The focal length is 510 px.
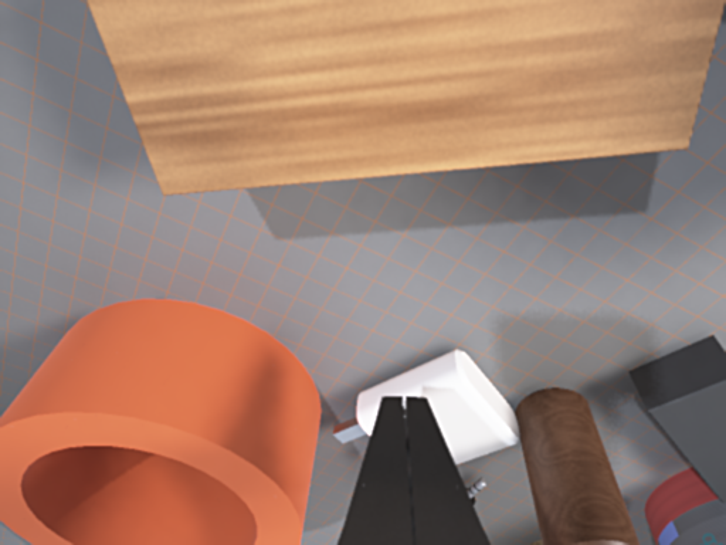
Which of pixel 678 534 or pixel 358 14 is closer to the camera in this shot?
pixel 358 14

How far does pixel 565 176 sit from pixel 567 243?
2.2 cm

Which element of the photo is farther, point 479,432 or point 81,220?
point 479,432

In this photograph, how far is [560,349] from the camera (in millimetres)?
176

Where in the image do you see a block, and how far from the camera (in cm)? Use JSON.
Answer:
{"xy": [400, 84], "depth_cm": 9.2}

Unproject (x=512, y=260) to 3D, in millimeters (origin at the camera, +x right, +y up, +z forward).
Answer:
(46, 4, 156)

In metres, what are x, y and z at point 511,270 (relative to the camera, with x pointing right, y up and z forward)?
(0.046, 0.001, 0.158)

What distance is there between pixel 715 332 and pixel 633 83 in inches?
4.58

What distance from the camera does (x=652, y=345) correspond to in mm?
172

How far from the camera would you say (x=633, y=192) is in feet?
0.46

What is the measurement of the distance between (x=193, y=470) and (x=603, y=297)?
0.18 metres

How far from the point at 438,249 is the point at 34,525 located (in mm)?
166

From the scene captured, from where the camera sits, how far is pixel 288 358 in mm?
182

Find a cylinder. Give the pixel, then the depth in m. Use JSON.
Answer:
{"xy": [570, 471], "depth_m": 0.159}

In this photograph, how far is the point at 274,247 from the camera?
15.9 centimetres

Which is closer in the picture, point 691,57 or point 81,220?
point 691,57

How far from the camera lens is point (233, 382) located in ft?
0.52

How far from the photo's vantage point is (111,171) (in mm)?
147

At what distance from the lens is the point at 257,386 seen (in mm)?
162

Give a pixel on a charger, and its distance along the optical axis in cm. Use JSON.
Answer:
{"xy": [453, 402], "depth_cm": 17.0}
